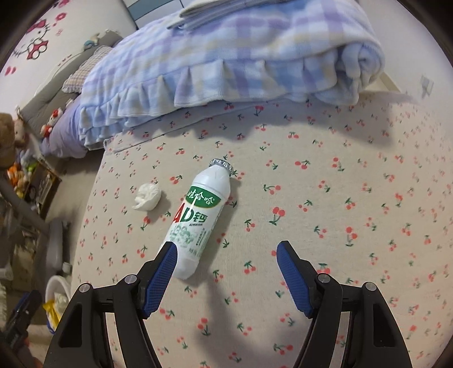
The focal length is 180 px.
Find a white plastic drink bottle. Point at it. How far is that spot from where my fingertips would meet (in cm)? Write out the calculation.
Where the fingertips would meet: at (229, 247), depth ≈ 12.9 cm
White plastic drink bottle: at (198, 218), depth ≈ 14.3 cm
Ahead = object depth - fingertip depth = 14.3 - 12.9 = 1.4 cm
Right of the fingertips ≈ -2.5 cm
Down from the fingertips ≈ -2.1 cm
Straight-line distance = sqrt(ahead^2 + right^2 + down^2) = sqrt(1.4^2 + (-2.5)^2 + (-2.1)^2) = 3.6 cm
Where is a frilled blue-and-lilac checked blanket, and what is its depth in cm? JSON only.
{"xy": [226, 57], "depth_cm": 15.1}
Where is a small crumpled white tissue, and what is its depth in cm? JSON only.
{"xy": [147, 197], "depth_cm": 18.5}
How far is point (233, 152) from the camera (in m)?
0.21
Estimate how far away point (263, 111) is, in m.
0.22
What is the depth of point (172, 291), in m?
0.15
